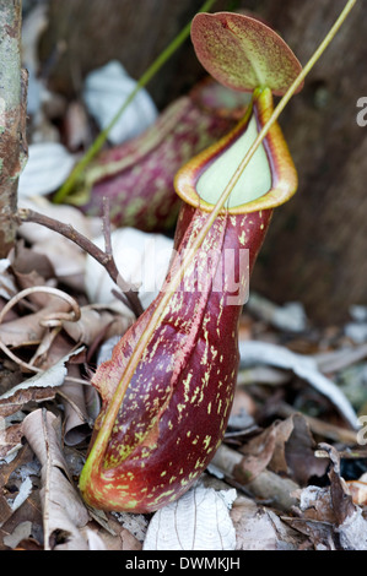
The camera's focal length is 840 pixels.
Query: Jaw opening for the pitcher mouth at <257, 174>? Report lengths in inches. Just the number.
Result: 1.7
